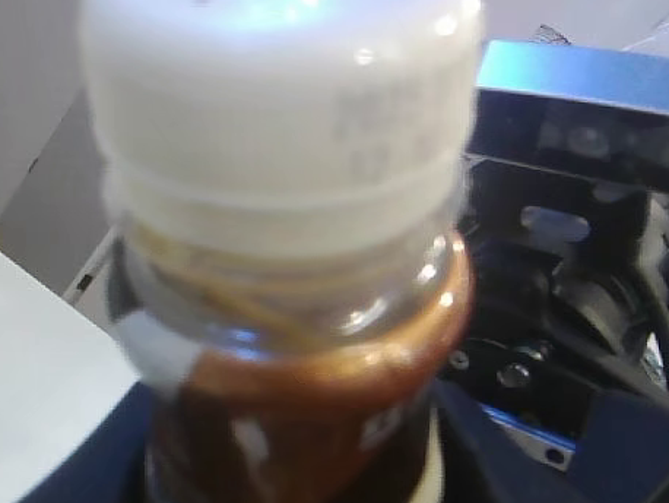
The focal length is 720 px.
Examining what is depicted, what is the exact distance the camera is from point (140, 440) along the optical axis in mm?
95

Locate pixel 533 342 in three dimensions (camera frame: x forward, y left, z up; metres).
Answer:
(0.214, -0.058, -0.026)

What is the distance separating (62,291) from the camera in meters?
1.694

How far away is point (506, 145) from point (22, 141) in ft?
5.782

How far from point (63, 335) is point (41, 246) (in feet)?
3.841

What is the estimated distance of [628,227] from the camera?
0.211 meters

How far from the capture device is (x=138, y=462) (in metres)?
0.092

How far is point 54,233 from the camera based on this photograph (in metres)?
1.726

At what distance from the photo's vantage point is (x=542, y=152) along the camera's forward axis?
19.1 centimetres

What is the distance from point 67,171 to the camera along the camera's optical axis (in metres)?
1.714

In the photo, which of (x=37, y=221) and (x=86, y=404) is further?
(x=37, y=221)

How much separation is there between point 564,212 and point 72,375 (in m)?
0.544

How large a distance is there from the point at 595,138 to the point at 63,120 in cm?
172.0

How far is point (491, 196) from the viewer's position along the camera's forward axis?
221mm

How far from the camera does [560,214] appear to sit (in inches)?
8.47

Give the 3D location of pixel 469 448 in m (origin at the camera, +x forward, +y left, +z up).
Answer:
(0.097, -0.018, -0.026)

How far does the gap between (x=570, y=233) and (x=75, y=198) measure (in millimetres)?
1639

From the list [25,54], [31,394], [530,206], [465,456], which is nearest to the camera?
[465,456]

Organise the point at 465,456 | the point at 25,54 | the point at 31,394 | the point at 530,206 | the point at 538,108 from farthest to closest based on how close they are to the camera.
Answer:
1. the point at 25,54
2. the point at 31,394
3. the point at 530,206
4. the point at 538,108
5. the point at 465,456

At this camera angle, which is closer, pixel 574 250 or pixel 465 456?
pixel 465 456

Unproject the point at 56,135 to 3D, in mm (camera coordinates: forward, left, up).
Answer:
(1730, 685, 286)

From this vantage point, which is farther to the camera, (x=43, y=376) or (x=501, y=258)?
(x=43, y=376)
